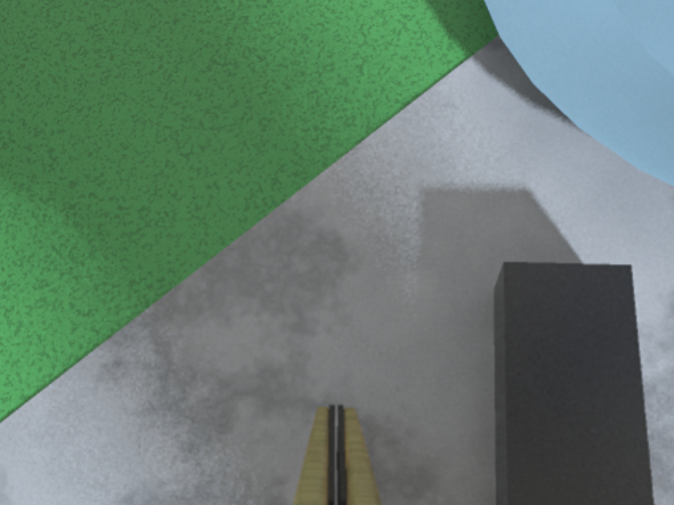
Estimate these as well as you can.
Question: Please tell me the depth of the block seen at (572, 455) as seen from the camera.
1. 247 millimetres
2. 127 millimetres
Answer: 2

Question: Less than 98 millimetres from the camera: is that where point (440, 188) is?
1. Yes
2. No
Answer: 2

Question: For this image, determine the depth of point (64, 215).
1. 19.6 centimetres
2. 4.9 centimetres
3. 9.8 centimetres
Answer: 1

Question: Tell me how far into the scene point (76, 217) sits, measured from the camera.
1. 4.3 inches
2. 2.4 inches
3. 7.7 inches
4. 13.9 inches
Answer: 3

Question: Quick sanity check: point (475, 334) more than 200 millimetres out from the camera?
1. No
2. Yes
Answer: 1

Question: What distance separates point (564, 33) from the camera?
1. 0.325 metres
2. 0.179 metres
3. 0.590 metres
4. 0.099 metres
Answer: 2

